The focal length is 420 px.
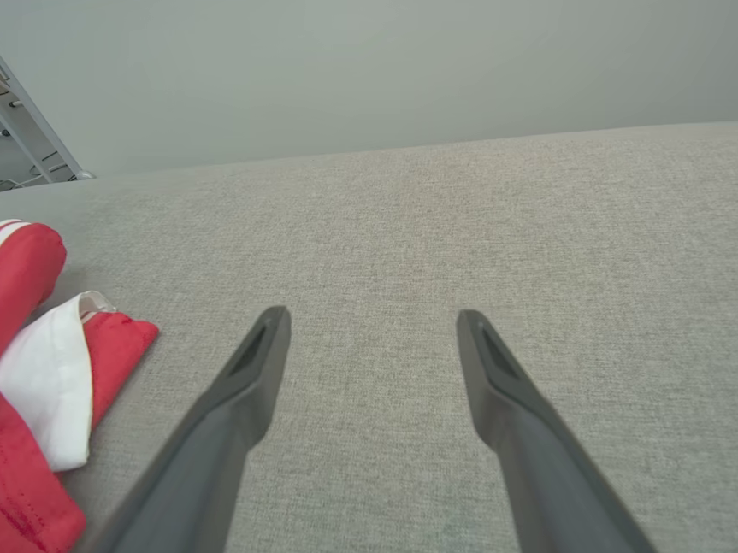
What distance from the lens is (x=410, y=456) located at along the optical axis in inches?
6.83

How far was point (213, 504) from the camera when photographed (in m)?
0.06

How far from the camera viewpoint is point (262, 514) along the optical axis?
6.60 inches

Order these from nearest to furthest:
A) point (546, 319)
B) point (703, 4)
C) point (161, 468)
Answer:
point (161, 468), point (546, 319), point (703, 4)

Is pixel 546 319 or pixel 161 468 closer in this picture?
pixel 161 468

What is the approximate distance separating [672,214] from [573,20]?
322 mm

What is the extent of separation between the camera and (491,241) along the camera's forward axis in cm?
25.7

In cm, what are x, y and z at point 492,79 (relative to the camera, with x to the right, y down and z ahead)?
(15.2, -24.1, 51.7)

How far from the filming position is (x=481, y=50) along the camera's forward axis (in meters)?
0.49

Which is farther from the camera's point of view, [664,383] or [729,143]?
[729,143]

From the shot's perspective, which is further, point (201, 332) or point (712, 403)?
point (201, 332)

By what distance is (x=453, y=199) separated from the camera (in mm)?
296

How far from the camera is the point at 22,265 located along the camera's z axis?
0.23 meters

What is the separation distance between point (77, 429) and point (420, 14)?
511 mm

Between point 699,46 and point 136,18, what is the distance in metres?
0.68

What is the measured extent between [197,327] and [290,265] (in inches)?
2.67

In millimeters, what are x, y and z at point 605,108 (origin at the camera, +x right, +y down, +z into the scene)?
(290, -206, 517)

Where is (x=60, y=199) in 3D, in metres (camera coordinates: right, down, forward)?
(-0.322, -0.080, 0.422)

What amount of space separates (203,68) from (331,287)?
48.7 centimetres

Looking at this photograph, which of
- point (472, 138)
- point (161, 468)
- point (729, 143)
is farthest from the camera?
point (472, 138)

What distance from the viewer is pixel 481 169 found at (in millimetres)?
326

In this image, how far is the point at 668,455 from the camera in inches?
6.23

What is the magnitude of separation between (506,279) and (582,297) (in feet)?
0.13
